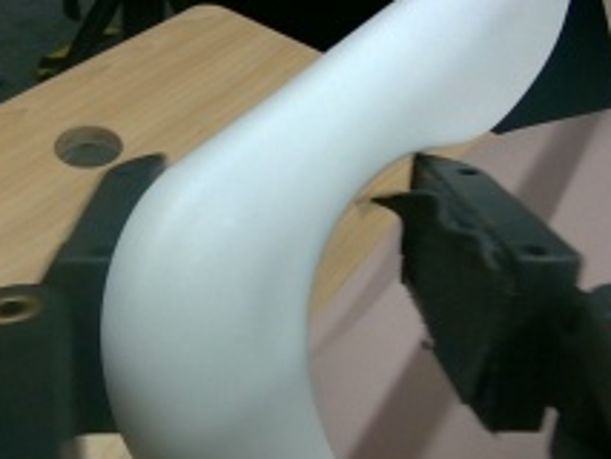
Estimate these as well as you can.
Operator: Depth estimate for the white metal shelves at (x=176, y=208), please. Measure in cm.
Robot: I'd need a view that shows the white metal shelves, and this one doesn't.
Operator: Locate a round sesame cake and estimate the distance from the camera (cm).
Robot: I can't answer that: there isn't a round sesame cake in the photo.
